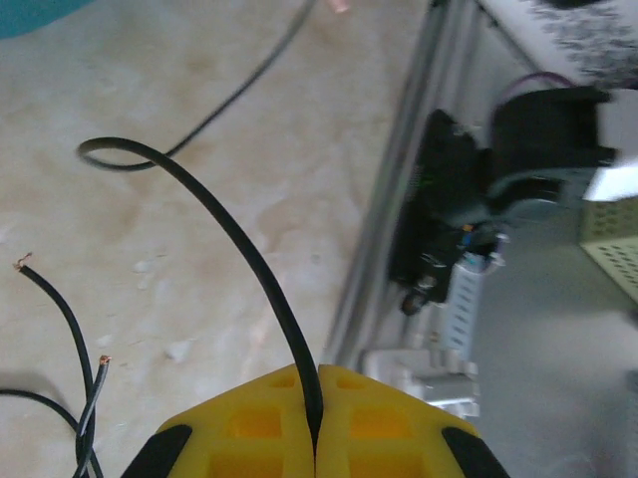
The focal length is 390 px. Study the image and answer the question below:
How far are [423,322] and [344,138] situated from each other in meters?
0.178

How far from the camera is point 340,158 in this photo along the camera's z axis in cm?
33.7

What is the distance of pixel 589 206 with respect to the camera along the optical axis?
522mm

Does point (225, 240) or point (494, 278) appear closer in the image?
point (225, 240)

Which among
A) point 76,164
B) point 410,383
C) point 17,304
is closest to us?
point 17,304

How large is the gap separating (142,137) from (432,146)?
26.4 centimetres

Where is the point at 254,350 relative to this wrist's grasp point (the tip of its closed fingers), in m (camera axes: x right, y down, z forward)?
(-0.040, 0.039, 0.173)

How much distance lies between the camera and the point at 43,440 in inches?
7.86

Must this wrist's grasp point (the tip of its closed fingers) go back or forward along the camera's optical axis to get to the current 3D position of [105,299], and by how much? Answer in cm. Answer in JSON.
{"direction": "forward", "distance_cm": 13.2}

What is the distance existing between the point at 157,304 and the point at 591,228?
535mm

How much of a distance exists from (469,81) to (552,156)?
248mm

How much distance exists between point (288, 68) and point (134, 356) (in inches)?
9.76

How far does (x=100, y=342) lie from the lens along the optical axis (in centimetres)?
22.1

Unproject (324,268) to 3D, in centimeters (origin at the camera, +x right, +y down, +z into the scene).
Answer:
(0.9, 2.0, 30.9)

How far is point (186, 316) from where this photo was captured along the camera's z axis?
9.77 inches

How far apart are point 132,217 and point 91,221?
0.074ft

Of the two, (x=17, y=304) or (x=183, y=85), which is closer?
(x=17, y=304)

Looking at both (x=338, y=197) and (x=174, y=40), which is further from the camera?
(x=338, y=197)

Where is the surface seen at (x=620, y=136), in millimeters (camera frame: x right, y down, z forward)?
(196, -67, 247)

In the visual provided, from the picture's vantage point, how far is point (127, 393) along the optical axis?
0.223 metres

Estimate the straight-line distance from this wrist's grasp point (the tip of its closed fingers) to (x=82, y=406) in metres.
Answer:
0.180

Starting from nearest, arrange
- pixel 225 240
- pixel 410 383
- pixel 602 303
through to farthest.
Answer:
pixel 225 240, pixel 410 383, pixel 602 303

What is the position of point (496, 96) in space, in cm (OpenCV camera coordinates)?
(23.2, -18.4, 48.9)

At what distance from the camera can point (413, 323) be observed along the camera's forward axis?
346mm

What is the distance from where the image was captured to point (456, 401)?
1.044 feet

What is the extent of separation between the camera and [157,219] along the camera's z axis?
0.817 ft

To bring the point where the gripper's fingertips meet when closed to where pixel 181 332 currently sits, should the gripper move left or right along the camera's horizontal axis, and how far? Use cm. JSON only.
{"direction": "left", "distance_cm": 8.2}
